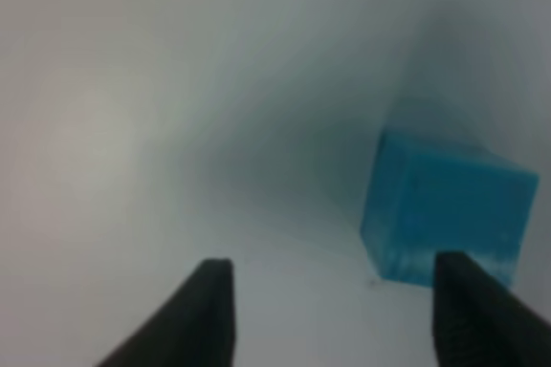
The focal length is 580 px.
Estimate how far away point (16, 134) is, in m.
0.20
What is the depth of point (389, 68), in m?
0.21
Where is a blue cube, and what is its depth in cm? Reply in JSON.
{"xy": [438, 195], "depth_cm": 17.1}
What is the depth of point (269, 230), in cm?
21.0
